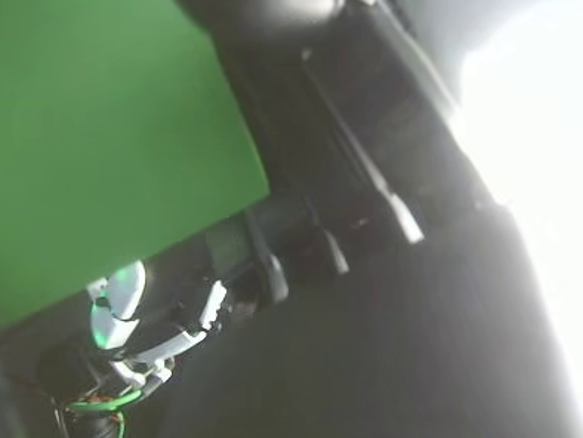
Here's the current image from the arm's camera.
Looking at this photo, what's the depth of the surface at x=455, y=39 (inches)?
Looks like 20.4 inches.
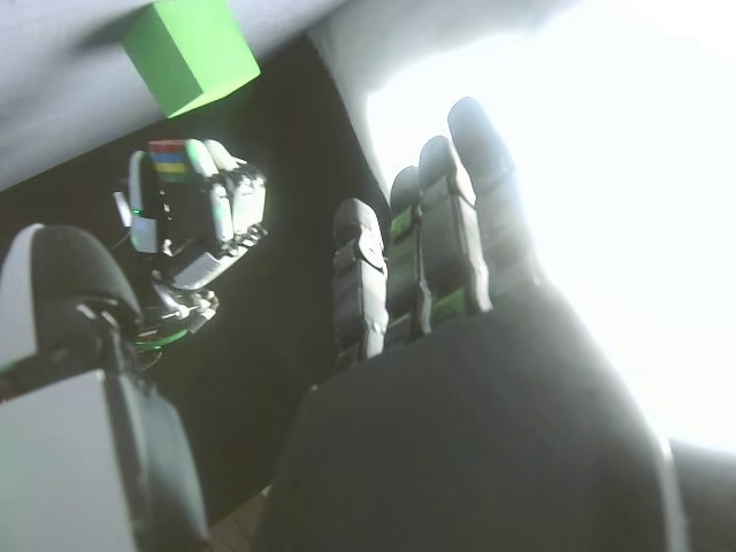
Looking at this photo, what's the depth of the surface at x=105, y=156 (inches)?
Looks like 29.1 inches.
